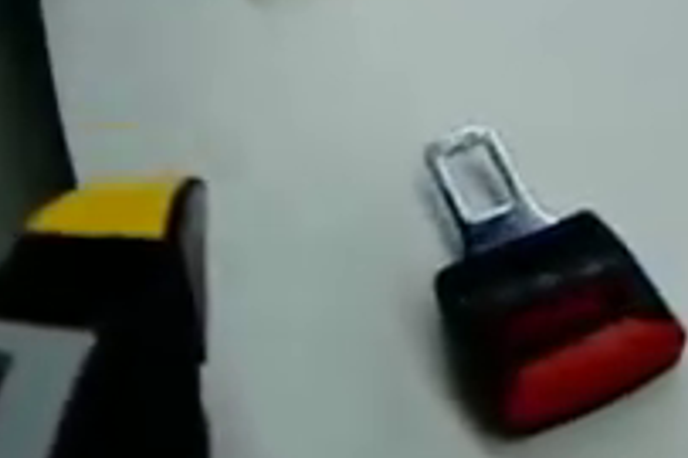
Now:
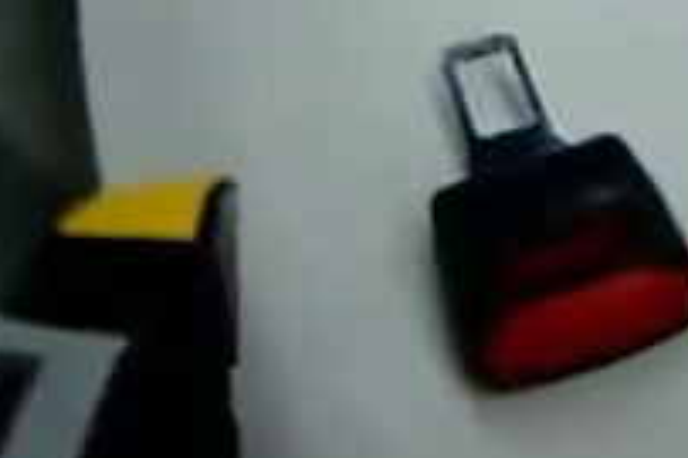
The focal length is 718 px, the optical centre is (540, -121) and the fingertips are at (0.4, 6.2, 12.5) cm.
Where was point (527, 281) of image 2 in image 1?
[528, 341]
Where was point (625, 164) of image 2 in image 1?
[601, 236]
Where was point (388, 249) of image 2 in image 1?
[396, 324]
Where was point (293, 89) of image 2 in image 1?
[287, 188]
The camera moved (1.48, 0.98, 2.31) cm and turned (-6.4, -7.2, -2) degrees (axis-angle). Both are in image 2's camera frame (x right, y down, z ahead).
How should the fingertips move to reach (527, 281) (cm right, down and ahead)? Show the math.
Match in image 1: (528, 341)
Lens distortion: large, but it mostly cancels out here
With the camera's turn undone = (528, 341) rotated by (6.4, 7.2, 2) degrees = (603, 237)
Disparity in x = 603 - 527 = 76 px
Pixels from centre = 603 - 540 = 63 px
Depth = (focal length * move right - pixels from centre * move ahead) / disparity = (718 * 1.48 - 63 * 2.31) / 76 = (1062.64 - 145.53) / 76 = 917.11 / 76 = 12.1 cm
Right of the camera: about -0.2 cm
Down from the camera: about 7.7 cm
From the fingertips = (right, down, depth) - fingertips = (-0.2, 7.7, 12.1) - (0.4, 6.2, 12.5) = (-0.6, 1.5, -0.4) cm
Is that point where the fingertips would close? maybe
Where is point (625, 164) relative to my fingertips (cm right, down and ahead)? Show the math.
Match in image 1: (601, 236)
Lens distortion: large, but it mostly cancels out here
With the camera's turn undone = (601, 236) rotated by (6.4, 7.2, 2) degrees = (677, 149)
Disparity in x = 677 - 625 = 52 px
Pixels from centre = 677 - 540 = 137 px
Depth = (focal length * move right - pixels from centre * move ahead) / disparity = (718 * 1.48 - 137 * 2.31) / 52 = (1062.64 - 316.47) / 52 = 746.17 / 52 = 14.3 cm
Right of the camera: about 1.8 cm
Down from the camera: about 6.0 cm
From the fingertips = (right, down, depth) - fingertips = (1.8, 6.0, 14.3) - (0.4, 6.2, 12.5) = (1.4, -0.2, 1.8) cm
Is that point where the fingertips would close? no
